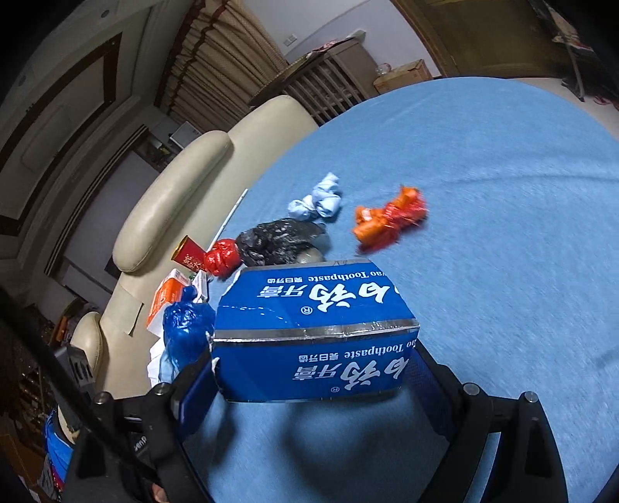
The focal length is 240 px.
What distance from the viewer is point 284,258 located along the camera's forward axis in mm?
230

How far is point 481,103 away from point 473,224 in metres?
0.25

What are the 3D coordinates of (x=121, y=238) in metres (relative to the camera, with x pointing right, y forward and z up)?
(-0.524, 0.491, 0.094)

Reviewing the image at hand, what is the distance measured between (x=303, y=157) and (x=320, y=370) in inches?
20.26

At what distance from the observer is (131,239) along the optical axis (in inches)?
19.18

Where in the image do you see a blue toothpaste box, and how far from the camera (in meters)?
[309,341], 0.087 meters

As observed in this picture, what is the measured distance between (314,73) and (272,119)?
51.63 inches

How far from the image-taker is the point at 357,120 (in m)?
0.44

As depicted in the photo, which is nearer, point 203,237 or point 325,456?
point 325,456

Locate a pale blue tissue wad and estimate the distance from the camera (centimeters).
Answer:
(320, 201), 27.0 centimeters

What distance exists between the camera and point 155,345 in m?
0.39

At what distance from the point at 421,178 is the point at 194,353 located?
27.9cm

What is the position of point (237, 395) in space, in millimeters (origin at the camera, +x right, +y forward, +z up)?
(-35, 95, -56)

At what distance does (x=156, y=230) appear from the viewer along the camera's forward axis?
521mm

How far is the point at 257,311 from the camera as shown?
0.327 feet

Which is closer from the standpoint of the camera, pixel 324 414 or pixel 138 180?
pixel 324 414

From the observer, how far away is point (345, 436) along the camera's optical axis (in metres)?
0.13

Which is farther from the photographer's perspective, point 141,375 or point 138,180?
point 138,180

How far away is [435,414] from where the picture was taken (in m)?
0.07
